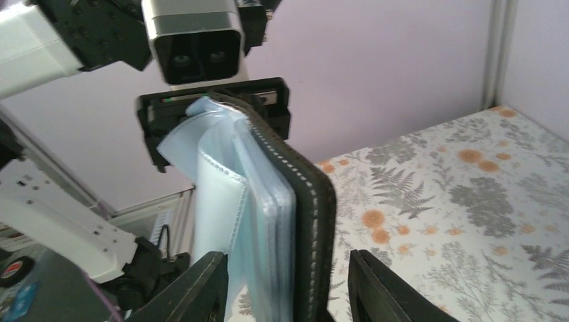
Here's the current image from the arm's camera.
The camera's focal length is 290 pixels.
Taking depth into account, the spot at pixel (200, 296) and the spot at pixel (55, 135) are 76 cm apart.
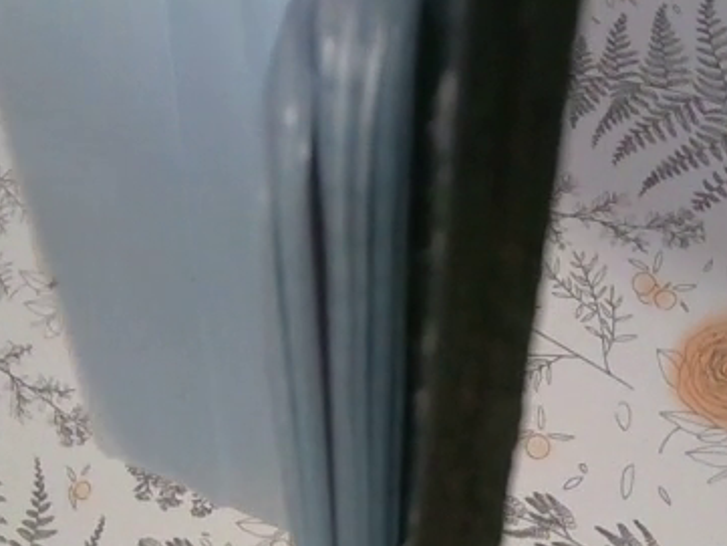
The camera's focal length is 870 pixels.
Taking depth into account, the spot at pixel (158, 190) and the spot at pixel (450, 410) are 8 cm apart.
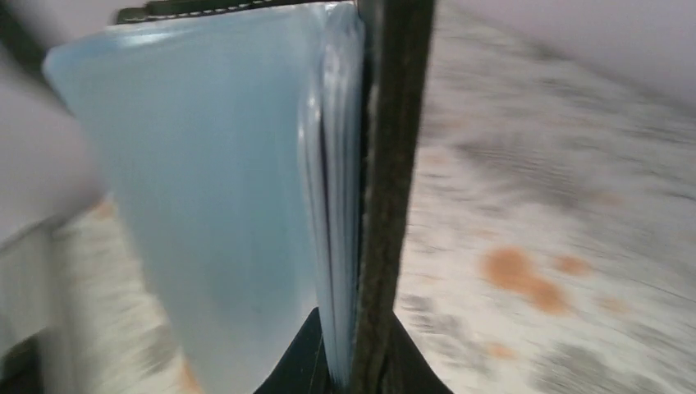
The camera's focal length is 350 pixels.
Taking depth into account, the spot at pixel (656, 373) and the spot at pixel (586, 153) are 22 cm apart.
